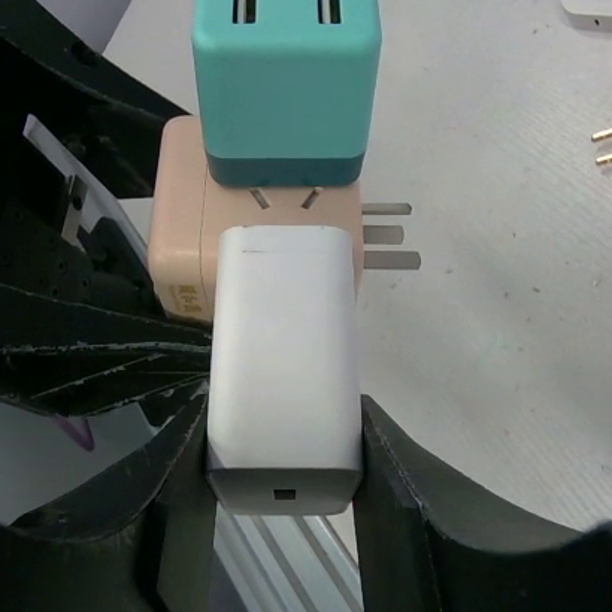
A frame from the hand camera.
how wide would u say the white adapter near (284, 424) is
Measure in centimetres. ~2.9 cm
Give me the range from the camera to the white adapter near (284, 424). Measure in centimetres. ~11.1 cm
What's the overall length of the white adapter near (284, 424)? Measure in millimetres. ~63 mm
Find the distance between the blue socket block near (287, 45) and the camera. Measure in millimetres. ~118 mm
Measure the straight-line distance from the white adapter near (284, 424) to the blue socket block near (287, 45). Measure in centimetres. ~7.6 cm
